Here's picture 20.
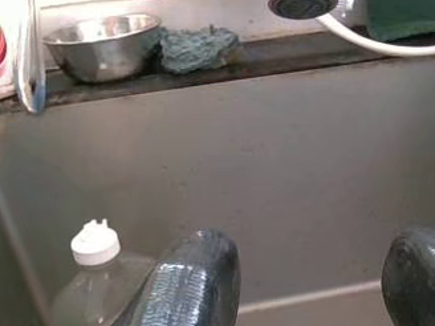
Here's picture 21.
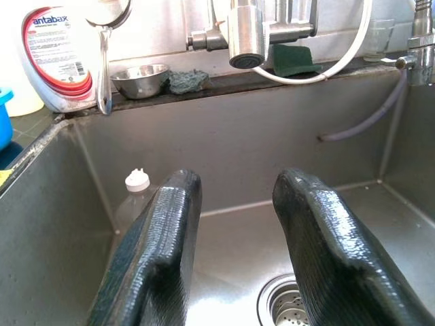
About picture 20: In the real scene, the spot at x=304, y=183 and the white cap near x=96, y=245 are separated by 185 millimeters, point to point.
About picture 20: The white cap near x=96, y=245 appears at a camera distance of 336 millimeters.
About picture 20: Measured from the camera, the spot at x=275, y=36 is 452 millimeters away.
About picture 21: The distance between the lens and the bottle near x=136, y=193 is 337 millimeters.
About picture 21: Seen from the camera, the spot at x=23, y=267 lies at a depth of 230 millimeters.
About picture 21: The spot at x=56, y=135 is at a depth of 333 millimeters.
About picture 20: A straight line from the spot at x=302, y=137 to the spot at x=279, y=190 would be 50 millimeters long.
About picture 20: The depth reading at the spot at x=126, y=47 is 388 millimeters.
